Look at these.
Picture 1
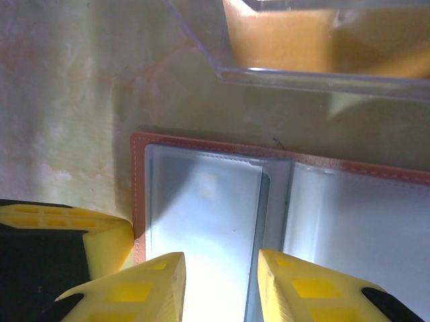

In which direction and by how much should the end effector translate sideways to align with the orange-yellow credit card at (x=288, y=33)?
0.026 meters to the right.
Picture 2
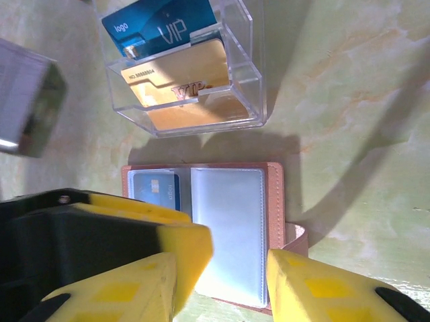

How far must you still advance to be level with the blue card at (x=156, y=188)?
Around 0.123 meters forward.
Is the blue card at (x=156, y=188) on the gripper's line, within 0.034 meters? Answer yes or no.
No
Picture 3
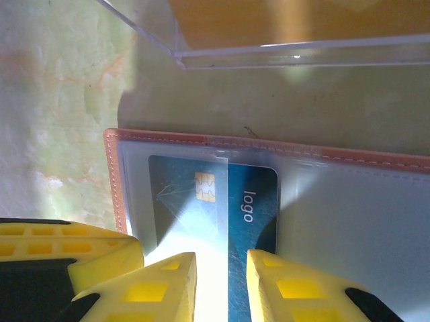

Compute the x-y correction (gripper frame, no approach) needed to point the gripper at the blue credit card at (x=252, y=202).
Shift 0.011 meters to the right and 0.020 meters up.
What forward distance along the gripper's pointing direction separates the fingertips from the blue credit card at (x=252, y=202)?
0.010 meters or so.
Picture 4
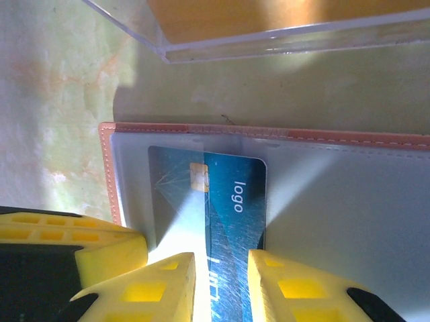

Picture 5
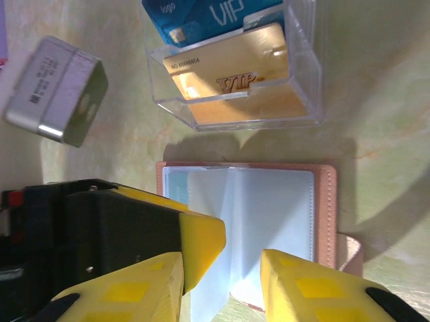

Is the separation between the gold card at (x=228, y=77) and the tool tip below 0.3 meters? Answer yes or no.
Yes
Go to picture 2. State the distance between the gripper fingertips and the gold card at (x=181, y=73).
Estimated at 0.127 meters.
